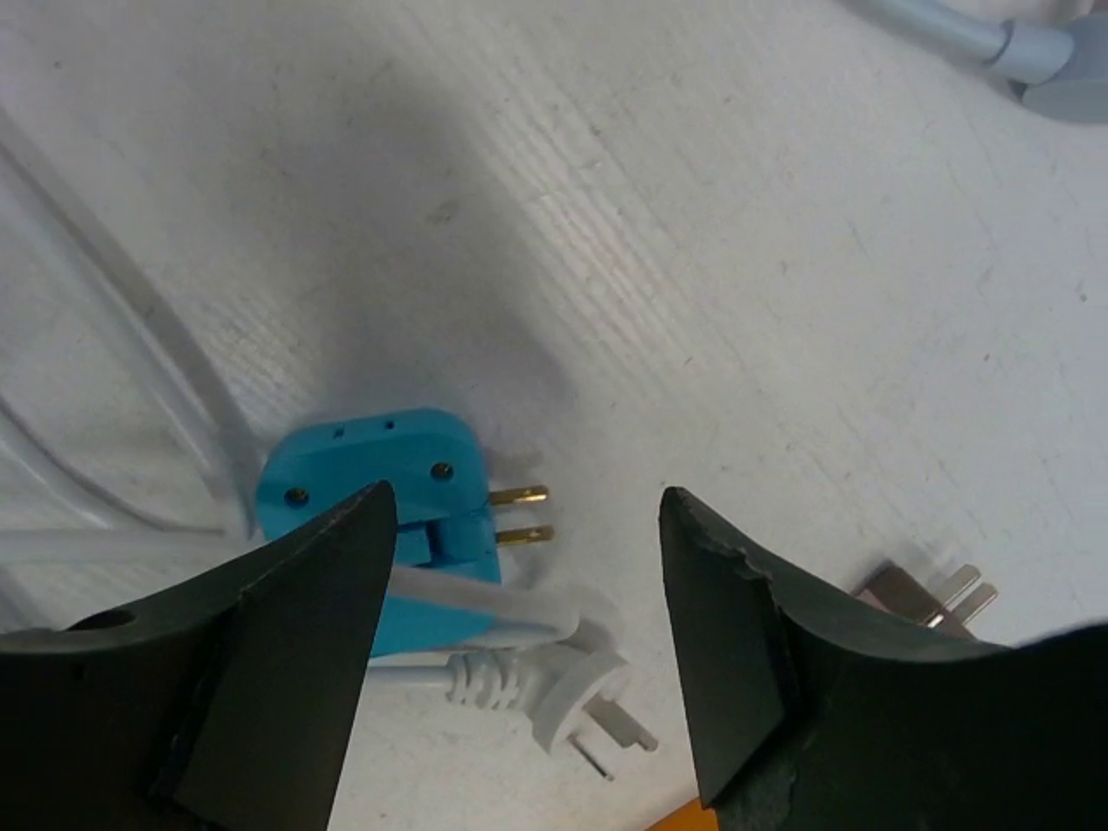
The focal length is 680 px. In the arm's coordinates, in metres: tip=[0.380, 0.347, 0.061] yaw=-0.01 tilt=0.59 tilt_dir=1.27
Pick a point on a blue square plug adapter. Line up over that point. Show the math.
Blue square plug adapter: pixel (425, 450)
Where the gripper would land: (503, 439)
Offset right in the image ≈ -0.021 m
Offset up in the image ≈ 0.004 m
Image right, in the arm's axes = (cos(yaw), sin(yaw)) = (cos(-0.01), sin(-0.01)) = (1.000, -0.010)
Image up, in the arm's axes = (-sin(yaw), cos(yaw)) = (0.010, 1.000)
Move = offset right × image right + offset up × image up = -0.021 × (1.000, -0.010) + 0.004 × (0.010, 1.000) = (-0.021, 0.004) m
New position = tip + move = (0.380, 0.347) + (-0.021, 0.004) = (0.359, 0.351) m
Length of the move = √((-0.021)² + 0.004²) = 0.021 m
Lined up before the move (within 0.02 m)? 0.021 ≥ 0.02, so no
